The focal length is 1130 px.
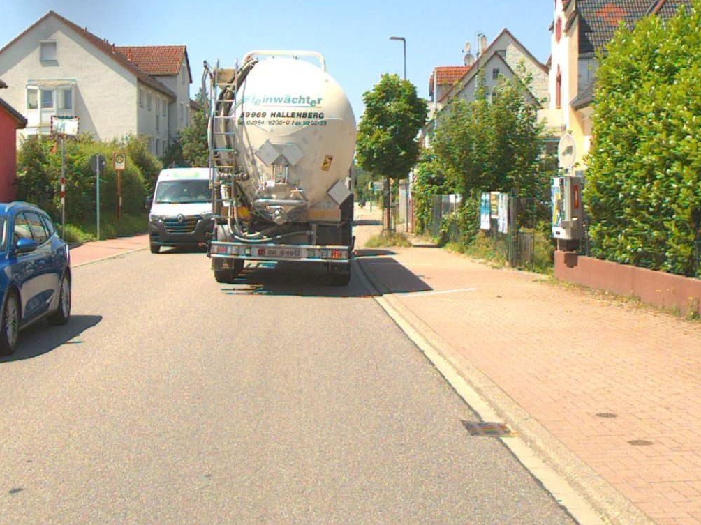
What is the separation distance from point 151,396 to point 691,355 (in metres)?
5.22

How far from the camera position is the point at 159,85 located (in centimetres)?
7617

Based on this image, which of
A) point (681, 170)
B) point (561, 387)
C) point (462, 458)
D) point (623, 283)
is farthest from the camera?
point (623, 283)

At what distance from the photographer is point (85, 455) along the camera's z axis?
21.7 ft

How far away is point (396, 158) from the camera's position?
34787 millimetres

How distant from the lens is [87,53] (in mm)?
68288

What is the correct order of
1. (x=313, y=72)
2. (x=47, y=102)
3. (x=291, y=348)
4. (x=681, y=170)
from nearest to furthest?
(x=291, y=348)
(x=681, y=170)
(x=313, y=72)
(x=47, y=102)

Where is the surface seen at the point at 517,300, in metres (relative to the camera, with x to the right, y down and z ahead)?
(2.48, 0.54, 17.04)

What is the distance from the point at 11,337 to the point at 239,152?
7.41m

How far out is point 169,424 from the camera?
784cm

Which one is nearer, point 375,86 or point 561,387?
point 561,387

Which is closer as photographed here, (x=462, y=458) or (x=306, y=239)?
(x=462, y=458)

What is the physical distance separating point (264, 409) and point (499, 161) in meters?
22.6

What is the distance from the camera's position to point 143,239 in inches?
1594

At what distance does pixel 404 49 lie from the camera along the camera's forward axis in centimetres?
4987

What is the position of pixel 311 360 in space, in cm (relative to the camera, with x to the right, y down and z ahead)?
(-38, 91, 1098)

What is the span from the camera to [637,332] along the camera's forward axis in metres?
12.9

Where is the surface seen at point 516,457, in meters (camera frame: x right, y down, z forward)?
(1.01, 1.13, 7.05)

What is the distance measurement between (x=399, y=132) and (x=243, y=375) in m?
25.5

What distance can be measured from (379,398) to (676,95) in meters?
7.38

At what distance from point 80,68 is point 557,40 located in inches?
1156

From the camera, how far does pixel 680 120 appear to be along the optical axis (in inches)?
564
